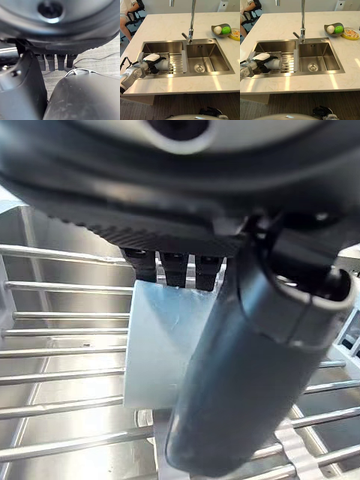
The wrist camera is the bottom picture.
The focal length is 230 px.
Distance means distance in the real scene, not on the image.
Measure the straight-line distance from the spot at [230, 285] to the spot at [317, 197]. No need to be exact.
3 centimetres.
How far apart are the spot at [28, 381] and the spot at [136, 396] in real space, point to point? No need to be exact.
9 centimetres.
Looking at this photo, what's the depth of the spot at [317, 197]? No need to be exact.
5 centimetres.
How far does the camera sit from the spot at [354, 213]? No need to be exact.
5 centimetres.
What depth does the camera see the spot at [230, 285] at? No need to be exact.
6 centimetres.
